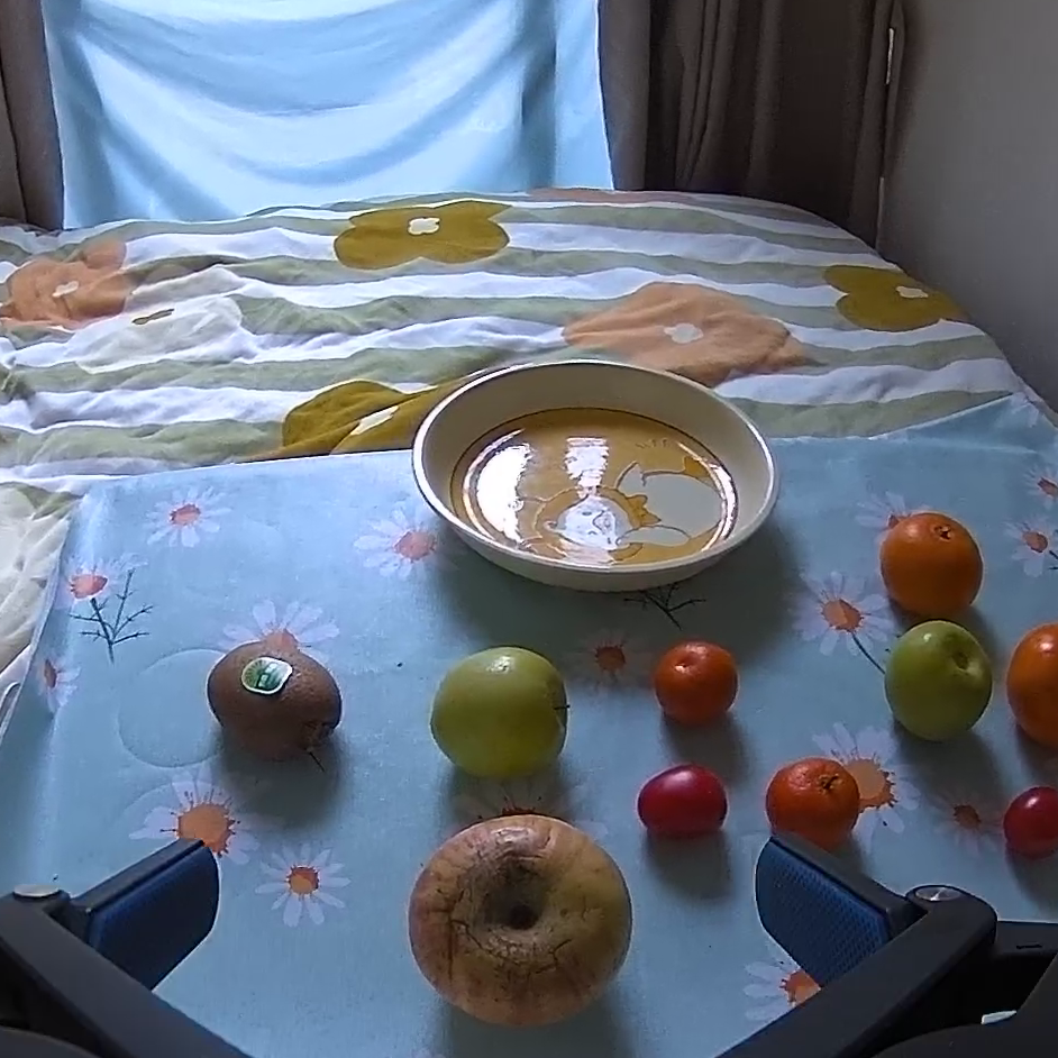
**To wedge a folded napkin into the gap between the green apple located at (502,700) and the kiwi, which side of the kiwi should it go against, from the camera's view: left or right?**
right

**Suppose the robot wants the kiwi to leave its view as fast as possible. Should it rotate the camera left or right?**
right

